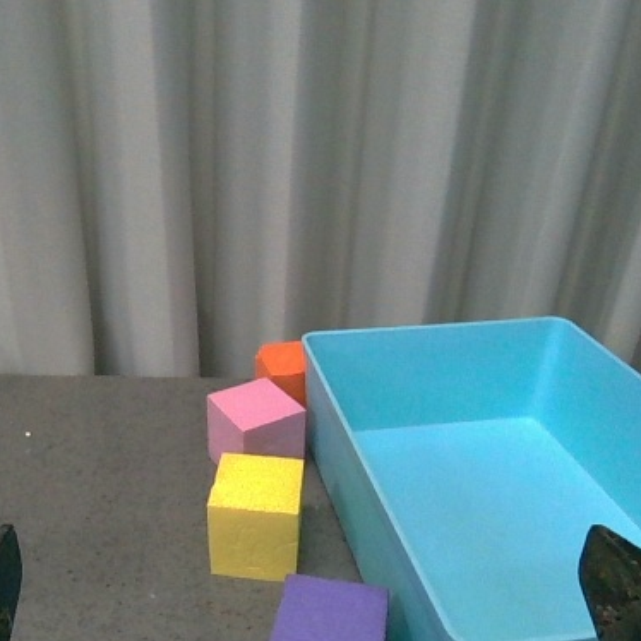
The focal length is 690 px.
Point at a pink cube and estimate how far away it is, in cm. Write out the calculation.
Position in the image: (254, 417)
Edges: (209, 421), (306, 417)
Size in pixels = √((306 - 209)² + (421 - 417)²) = 97 px
Real size ≈ 7.9 cm
Distance from the camera = focal length × real size / size in pixels = 690 × 7.9 / 97 = 56.2 cm
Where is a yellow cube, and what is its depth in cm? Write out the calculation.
Position in the image: (254, 506)
Edges: (248, 576), (258, 457)
Size in pixels = √((258 - 248)² + (576 - 457)²) = 119 px
Real size ≈ 8.1 cm
Distance from the camera = focal length × real size / size in pixels = 690 × 8.1 / 119 = 47.0 cm
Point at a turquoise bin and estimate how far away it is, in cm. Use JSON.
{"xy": [475, 443], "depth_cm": 60.5}
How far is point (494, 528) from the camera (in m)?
0.506
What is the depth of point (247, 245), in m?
0.685
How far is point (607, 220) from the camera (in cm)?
66.2
